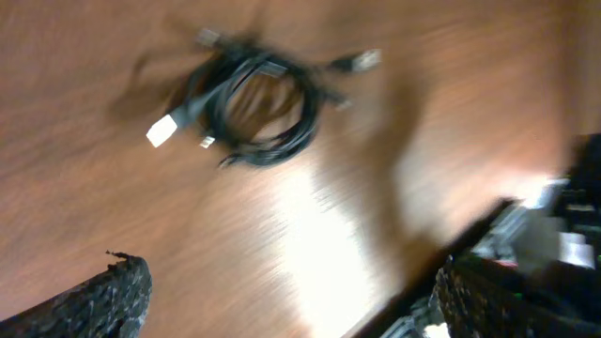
Q1. Robot, how far are your fingertips from the small plug located at x=358, y=62, in mm? A rough figure will do. Answer in JSON.
A1. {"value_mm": 267}

